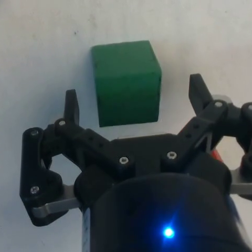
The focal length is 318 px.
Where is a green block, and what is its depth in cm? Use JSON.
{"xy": [127, 82], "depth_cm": 23.2}
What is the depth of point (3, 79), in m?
0.284
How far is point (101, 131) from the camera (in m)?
0.330
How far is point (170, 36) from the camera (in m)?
0.267
